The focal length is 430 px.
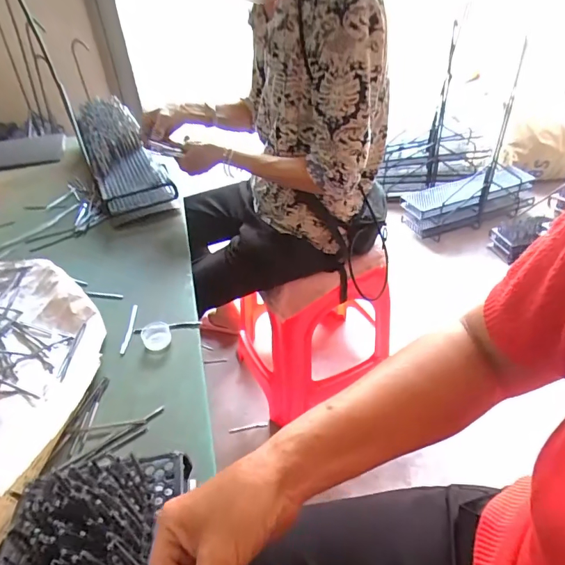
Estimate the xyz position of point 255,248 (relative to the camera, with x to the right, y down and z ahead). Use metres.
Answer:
(-0.057, -0.072, 0.914)

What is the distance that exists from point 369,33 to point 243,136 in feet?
1.431

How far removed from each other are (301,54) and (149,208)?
445mm

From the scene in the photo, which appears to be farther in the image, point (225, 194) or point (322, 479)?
point (225, 194)

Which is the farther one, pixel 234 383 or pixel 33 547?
pixel 234 383

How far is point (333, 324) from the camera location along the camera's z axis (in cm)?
155.4

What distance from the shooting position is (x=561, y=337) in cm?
27.0

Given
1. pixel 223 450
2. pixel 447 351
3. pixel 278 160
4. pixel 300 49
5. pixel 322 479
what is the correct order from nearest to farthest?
1. pixel 322 479
2. pixel 447 351
3. pixel 300 49
4. pixel 278 160
5. pixel 223 450

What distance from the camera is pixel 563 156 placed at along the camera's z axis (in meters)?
2.421

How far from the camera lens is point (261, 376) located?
120.4 cm

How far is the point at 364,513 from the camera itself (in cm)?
46.3

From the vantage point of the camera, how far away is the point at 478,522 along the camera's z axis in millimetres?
407

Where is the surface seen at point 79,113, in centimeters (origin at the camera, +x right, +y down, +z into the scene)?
(-57.5, -47.8, 121.7)

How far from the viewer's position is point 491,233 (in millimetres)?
1953

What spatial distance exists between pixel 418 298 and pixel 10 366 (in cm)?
177.1

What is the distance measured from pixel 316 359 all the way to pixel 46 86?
4.972 feet

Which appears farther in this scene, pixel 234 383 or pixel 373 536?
pixel 234 383

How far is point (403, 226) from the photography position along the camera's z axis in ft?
6.463

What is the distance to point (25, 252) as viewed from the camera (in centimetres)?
85.4

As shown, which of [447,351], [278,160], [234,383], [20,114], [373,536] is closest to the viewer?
[447,351]

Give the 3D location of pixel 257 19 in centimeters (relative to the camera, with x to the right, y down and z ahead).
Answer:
(-4.8, -49.5, 80.7)

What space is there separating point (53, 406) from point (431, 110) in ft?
6.783

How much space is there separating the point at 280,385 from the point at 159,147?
664 millimetres
